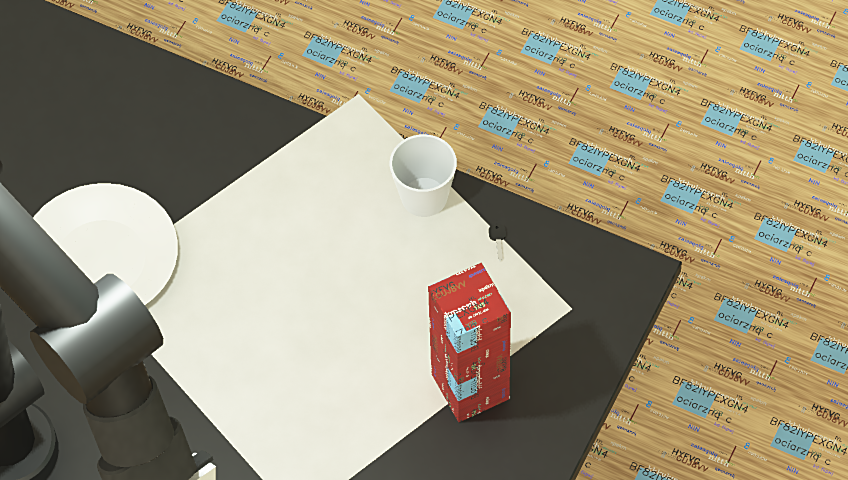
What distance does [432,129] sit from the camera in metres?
4.049

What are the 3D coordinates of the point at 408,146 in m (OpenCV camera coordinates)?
(-0.019, -0.114, 3.186)

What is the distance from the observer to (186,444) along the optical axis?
2.572 m

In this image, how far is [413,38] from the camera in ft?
13.566

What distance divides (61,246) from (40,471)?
12.41 inches

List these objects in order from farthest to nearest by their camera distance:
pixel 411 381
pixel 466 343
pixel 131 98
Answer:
pixel 131 98, pixel 411 381, pixel 466 343

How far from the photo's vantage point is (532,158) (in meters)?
4.020

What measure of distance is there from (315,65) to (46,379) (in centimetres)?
112.6

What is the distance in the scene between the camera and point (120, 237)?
3.205m

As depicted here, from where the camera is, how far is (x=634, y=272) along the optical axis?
317.1 centimetres

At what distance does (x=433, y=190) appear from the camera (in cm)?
314.1

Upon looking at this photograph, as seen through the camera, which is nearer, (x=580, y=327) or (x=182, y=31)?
(x=580, y=327)

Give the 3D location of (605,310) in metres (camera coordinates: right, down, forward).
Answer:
(0.218, 0.085, 3.146)

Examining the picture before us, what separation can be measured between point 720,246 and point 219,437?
44.32 inches

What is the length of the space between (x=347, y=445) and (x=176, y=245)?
335 mm

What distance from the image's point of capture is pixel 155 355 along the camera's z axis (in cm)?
312.7

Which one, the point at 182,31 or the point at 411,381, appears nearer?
the point at 411,381
